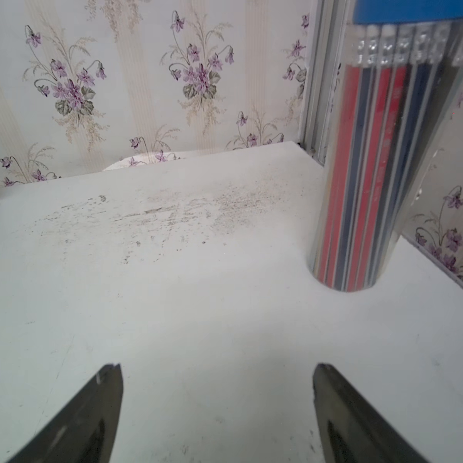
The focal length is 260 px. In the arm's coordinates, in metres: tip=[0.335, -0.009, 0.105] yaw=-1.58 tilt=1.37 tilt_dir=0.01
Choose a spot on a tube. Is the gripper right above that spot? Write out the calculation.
Tube: pixel (360, 160)
Going straight down, the gripper lands at: (225, 462)
Gap right in the picture ~ 0.102 m
Gap up in the picture ~ 0.125 m
Picture right, in the arm's axes = (cos(yaw), sin(yaw)) = (cos(-1.58), sin(-1.58)) = (-0.009, -1.000)
Picture up, in the arm's axes = (-sin(yaw), cos(yaw)) = (1.000, -0.009)
Move = gap right * picture right + gap up * picture up = 0.102 * (-0.009, -1.000) + 0.125 * (1.000, -0.009) = (0.124, -0.103) m
New position = tip + move = (0.335, -0.009) + (0.124, -0.103) = (0.459, -0.112) m
Distance to move = sqrt(0.124**2 + (-0.103)**2) = 0.161 m
Lined up (within 0.02 m)? 0.161 >= 0.02, so no
